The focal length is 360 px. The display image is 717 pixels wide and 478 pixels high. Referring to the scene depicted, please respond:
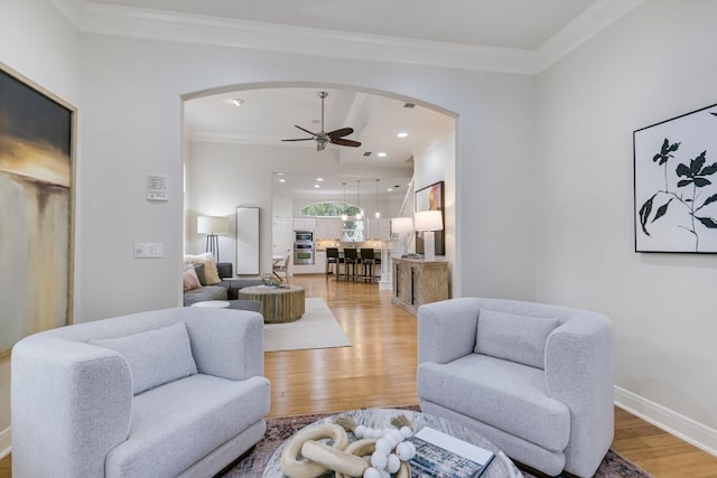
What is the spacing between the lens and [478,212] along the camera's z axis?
3344 millimetres

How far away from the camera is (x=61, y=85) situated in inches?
97.5

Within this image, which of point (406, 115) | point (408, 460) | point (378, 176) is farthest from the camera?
point (378, 176)

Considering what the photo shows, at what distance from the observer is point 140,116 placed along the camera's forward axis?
278cm

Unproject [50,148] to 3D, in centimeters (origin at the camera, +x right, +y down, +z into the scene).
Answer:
(-202, -60, 236)

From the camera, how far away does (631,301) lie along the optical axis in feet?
8.44

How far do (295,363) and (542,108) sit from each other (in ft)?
11.4

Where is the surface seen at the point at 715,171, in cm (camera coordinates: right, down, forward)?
(203, -38, 204)

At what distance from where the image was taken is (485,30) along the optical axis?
3.06 metres

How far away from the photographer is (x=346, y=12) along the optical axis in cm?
281

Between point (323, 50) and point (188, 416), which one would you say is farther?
point (323, 50)

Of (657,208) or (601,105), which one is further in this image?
(601,105)

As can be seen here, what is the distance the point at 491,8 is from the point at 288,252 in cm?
1025

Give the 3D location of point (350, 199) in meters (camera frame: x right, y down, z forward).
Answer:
(-0.31, -1.46, 13.35)

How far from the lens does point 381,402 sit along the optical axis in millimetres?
2754

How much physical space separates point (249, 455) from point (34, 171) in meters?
2.15

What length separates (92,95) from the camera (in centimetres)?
271

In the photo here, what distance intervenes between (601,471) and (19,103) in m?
3.85

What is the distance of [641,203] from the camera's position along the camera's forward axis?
96.8 inches

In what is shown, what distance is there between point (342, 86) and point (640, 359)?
3132 mm

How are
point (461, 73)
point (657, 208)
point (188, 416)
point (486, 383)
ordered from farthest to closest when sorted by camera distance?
point (461, 73), point (657, 208), point (486, 383), point (188, 416)

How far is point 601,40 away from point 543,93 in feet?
2.08

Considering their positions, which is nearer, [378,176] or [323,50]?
[323,50]
